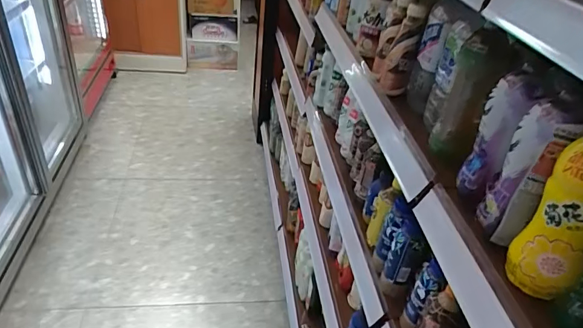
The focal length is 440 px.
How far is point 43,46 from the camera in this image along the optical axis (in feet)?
7.907

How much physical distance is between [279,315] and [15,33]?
2.060m

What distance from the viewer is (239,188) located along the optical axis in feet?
8.611

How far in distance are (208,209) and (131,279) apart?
2.085 ft

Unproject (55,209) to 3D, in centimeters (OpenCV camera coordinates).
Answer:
(-123.2, 24.1, 227.1)

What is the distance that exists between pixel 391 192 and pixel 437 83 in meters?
0.243

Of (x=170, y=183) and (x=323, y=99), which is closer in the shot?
(x=323, y=99)

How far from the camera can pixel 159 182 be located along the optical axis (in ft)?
8.562

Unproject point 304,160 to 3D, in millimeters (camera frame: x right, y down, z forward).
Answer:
(57, -12, 1851)

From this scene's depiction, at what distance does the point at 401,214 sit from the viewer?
31.51 inches

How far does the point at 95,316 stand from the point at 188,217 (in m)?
0.789

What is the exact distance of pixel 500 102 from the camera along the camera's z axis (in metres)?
0.492

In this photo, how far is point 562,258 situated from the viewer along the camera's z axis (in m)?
0.416

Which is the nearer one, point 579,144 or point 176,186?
point 579,144

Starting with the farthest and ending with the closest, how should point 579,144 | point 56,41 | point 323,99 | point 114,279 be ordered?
point 56,41, point 114,279, point 323,99, point 579,144

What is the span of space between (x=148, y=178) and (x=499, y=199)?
96.60 inches

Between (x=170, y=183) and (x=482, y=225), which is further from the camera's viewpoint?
(x=170, y=183)

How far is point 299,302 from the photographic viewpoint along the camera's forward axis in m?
1.650

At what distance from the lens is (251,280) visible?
77.16 inches

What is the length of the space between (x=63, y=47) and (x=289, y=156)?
1.507 m

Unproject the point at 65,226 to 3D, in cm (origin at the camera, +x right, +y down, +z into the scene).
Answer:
(-117.2, 32.7, 225.4)

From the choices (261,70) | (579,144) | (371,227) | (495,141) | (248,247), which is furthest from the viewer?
(261,70)

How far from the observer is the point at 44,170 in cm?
203.8
